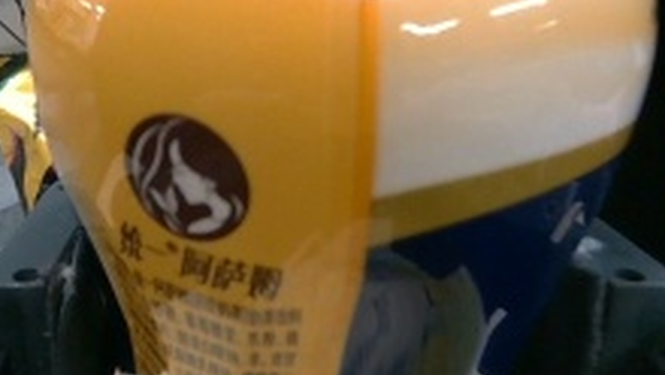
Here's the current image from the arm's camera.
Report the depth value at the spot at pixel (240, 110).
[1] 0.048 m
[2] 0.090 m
1
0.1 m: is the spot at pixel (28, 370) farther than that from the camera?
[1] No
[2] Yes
1
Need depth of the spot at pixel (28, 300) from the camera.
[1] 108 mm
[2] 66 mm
2
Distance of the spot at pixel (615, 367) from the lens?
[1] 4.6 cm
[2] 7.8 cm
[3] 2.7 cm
2
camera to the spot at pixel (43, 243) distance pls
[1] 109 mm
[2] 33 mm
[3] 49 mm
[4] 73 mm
4
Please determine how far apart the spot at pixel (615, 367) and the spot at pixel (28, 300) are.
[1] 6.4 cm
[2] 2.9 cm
1
